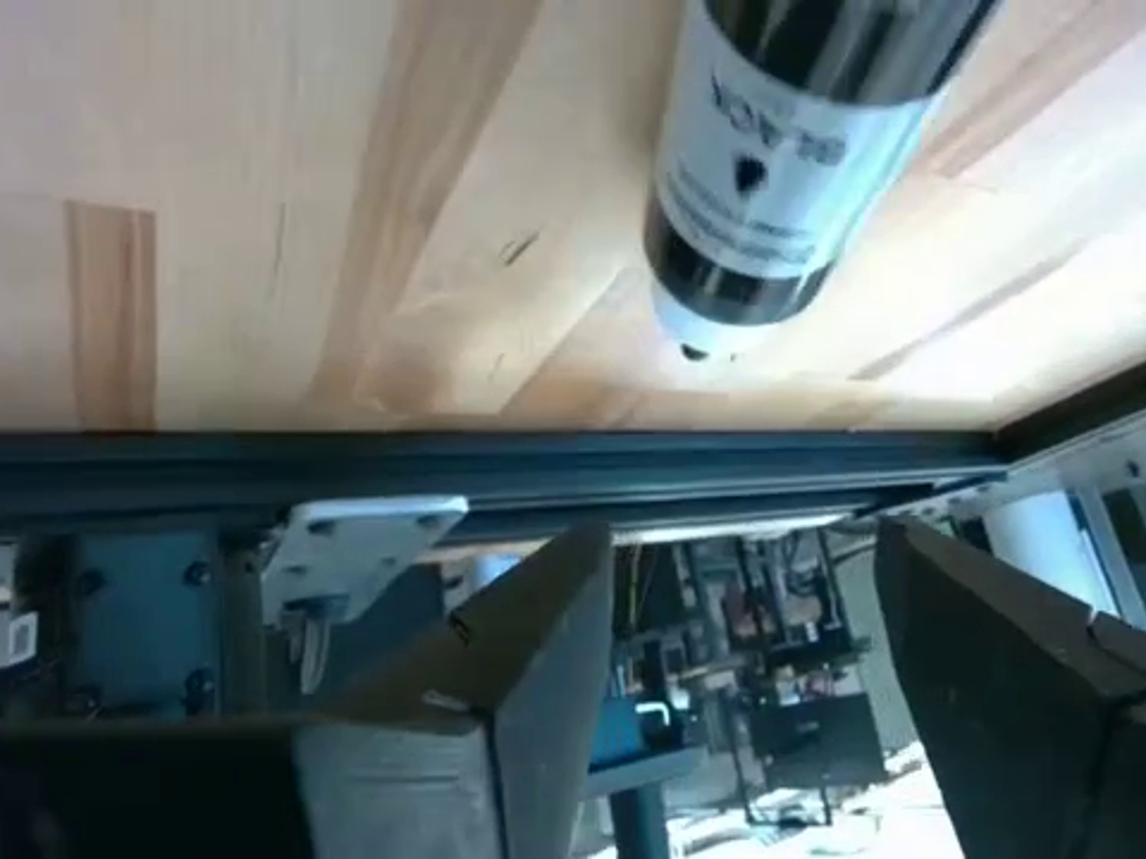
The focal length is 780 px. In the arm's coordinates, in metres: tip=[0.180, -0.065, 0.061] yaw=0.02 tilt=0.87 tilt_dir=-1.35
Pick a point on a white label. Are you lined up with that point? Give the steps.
White label: pixel (832, 151)
Going straight down, the gripper lands at: (653, 139)
Offset right in the image: about 0.019 m
Offset up in the image: about 0.026 m
Image right, in the arm's axes = (cos(yaw), sin(yaw)) = (cos(0.02), sin(0.02)) = (1.000, 0.020)
Image up, in the arm's axes = (-sin(yaw), cos(yaw)) = (-0.020, 1.000)
Move = offset right * image right + offset up * image up = 0.019 * (1.000, 0.020) + 0.026 * (-0.020, 1.000) = (0.018, 0.026) m
Target = tip + move = (0.180, -0.065) + (0.018, 0.026) = (0.198, -0.039) m
Distance to move = sqrt(0.018^2 + 0.026^2) = 0.032 m
Lined up (within 0.02 m)? 0.032 >= 0.02, so no
